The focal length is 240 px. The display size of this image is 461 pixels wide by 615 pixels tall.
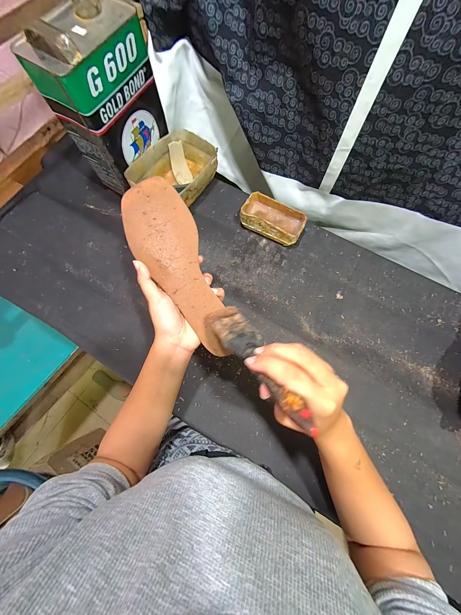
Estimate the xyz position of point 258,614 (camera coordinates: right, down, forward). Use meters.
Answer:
(0.018, 0.204, 0.158)

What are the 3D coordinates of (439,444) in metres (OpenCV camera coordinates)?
(0.336, 0.220, 0.382)

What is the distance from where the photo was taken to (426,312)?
45.6cm

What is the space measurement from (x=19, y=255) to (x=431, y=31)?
0.78m

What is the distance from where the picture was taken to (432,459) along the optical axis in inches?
14.83

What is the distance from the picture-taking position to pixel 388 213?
0.61 m

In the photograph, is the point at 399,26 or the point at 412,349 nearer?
the point at 399,26

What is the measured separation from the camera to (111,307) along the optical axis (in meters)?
0.46

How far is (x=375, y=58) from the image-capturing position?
1.211 feet

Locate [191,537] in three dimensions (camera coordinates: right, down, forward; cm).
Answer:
(-3.1, 18.1, 18.7)

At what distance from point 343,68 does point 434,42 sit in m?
0.12

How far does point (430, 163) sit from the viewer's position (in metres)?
0.48

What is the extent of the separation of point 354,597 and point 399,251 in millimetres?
758

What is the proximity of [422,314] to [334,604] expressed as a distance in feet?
1.49

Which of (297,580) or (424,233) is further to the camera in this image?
(424,233)

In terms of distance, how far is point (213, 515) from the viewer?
207mm

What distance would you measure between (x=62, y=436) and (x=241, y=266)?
49.55 inches

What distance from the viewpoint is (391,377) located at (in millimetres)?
432

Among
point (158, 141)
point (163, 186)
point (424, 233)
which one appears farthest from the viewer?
point (424, 233)

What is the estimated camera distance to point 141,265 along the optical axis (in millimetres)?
294

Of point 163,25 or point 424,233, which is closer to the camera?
point 163,25

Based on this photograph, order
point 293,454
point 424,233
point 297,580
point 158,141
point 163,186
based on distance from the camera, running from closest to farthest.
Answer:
point 297,580 < point 163,186 < point 293,454 < point 158,141 < point 424,233

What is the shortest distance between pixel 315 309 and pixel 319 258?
106 millimetres
